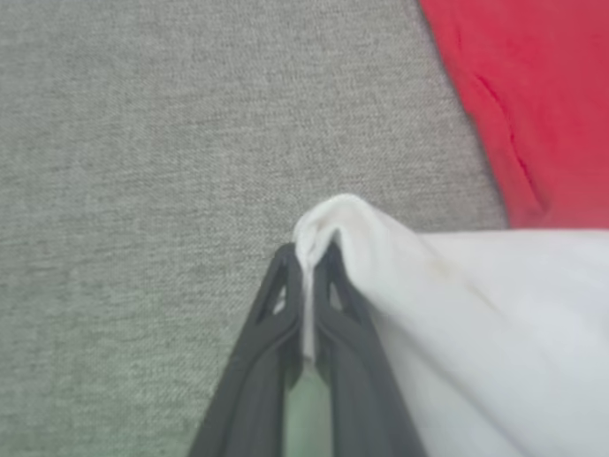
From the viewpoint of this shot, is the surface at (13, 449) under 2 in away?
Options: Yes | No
No

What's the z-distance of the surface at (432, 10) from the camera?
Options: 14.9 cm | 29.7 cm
14.9 cm

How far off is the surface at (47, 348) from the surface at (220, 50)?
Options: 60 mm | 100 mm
100 mm

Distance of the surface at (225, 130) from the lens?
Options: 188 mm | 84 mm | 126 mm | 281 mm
126 mm

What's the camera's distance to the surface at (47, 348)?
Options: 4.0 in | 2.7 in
4.0 in

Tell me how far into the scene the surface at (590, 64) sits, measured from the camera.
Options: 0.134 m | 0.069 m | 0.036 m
0.134 m

